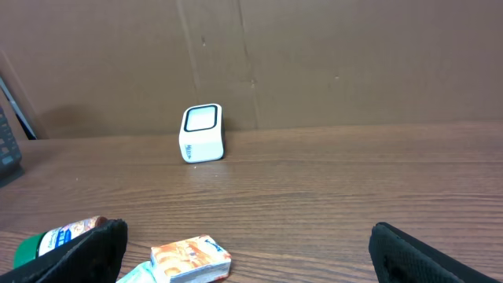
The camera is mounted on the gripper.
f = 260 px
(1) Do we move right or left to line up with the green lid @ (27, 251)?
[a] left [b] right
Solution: a
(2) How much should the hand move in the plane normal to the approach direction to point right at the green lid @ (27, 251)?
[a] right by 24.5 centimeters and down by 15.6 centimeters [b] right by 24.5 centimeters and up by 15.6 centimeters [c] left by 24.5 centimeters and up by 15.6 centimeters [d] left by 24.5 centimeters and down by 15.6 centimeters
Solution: d
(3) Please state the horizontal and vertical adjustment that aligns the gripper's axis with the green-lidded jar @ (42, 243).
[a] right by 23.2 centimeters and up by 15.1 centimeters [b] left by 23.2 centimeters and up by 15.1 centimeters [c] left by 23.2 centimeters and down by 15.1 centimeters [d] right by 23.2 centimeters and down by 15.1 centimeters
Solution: c
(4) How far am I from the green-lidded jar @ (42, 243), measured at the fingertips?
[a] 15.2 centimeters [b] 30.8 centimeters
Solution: b
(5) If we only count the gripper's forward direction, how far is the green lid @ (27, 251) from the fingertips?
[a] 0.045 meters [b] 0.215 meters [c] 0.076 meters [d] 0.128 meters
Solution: d
